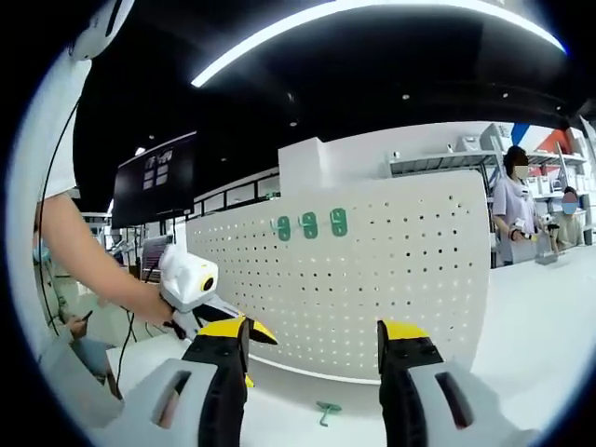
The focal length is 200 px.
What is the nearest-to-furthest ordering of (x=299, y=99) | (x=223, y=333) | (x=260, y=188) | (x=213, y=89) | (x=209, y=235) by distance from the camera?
(x=223, y=333) → (x=209, y=235) → (x=213, y=89) → (x=299, y=99) → (x=260, y=188)

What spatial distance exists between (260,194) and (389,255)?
13.405ft

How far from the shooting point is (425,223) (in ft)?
0.835

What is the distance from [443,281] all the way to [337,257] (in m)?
0.177

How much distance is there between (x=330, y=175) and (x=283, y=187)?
0.760 meters

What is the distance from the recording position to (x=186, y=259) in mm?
219

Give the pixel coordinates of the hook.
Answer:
(327, 410)

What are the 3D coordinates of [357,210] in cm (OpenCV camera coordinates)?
(7.5, -2.8, 30.0)

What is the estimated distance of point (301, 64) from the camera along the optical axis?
1.616 meters

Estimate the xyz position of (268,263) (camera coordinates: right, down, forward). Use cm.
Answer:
(-7.8, 6.7, 37.5)

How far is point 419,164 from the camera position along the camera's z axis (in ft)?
6.818

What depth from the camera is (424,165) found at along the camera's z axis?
2.115 meters

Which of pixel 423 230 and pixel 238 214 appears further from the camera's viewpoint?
pixel 238 214

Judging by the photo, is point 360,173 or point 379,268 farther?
point 360,173

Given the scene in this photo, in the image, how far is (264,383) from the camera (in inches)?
12.09

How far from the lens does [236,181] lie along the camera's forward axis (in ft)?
14.387

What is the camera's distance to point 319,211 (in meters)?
0.327

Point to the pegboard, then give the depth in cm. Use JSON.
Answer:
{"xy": [372, 270], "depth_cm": 28.9}
